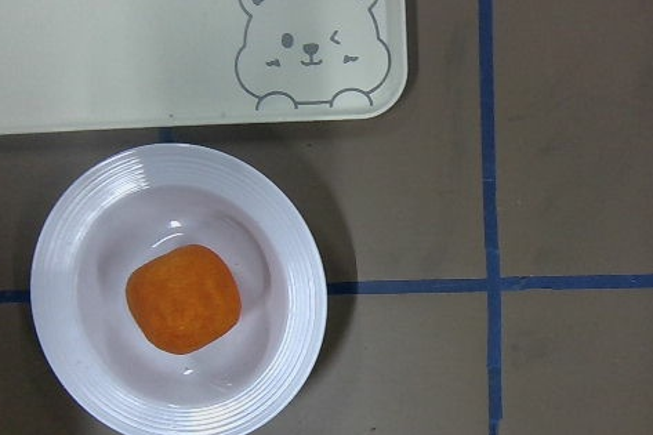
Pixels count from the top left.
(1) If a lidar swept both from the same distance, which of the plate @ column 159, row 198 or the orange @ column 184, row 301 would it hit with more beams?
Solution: the plate
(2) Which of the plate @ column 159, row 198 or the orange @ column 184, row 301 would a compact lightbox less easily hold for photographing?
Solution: the plate
